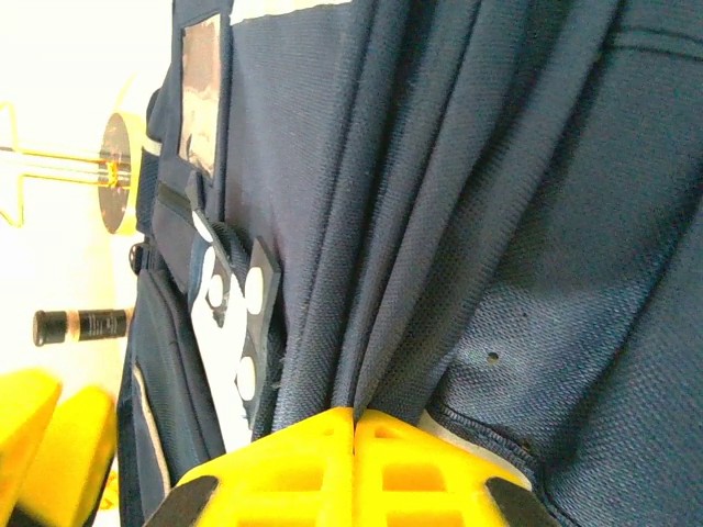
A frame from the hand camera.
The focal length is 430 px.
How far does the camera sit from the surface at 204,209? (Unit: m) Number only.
0.210
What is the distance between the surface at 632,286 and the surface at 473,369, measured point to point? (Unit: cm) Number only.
3.5
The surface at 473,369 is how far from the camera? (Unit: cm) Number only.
9.5
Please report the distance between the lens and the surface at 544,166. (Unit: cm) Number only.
8.0
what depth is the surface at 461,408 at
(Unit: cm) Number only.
9.7
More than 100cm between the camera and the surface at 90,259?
no
